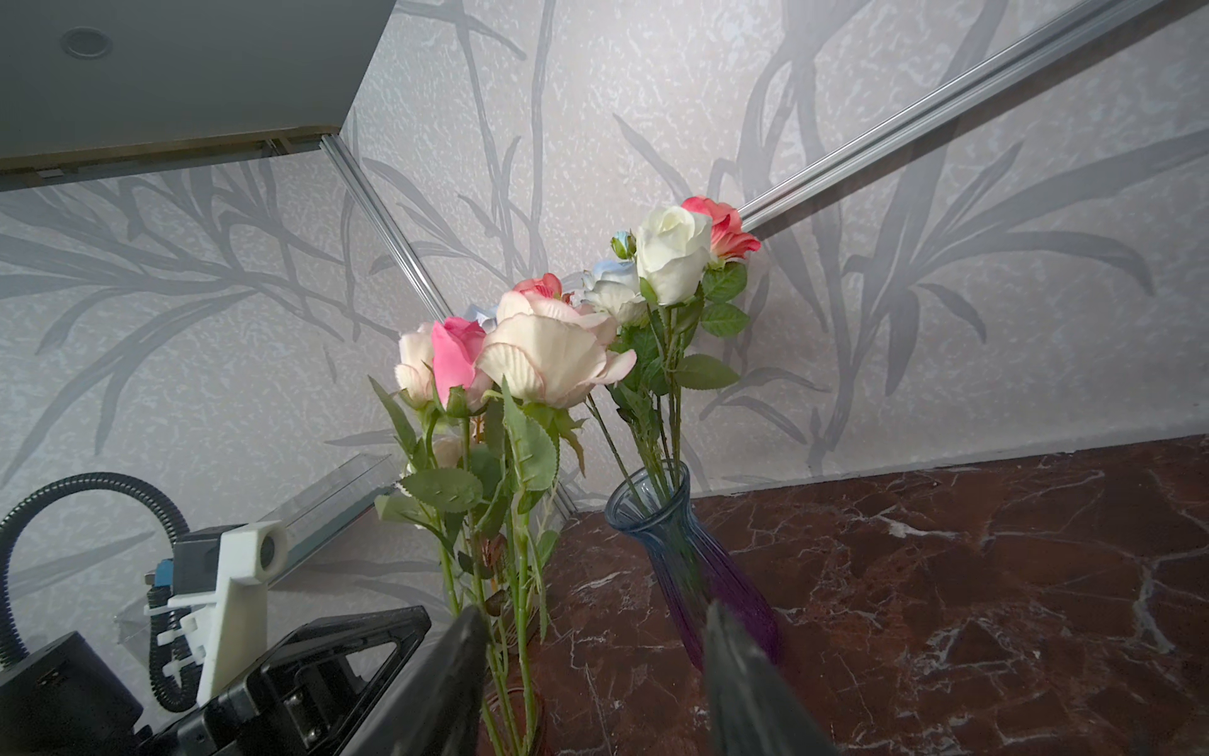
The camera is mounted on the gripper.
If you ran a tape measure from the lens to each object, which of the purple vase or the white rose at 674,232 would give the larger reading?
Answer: the purple vase
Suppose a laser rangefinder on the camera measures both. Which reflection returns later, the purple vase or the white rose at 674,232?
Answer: the purple vase
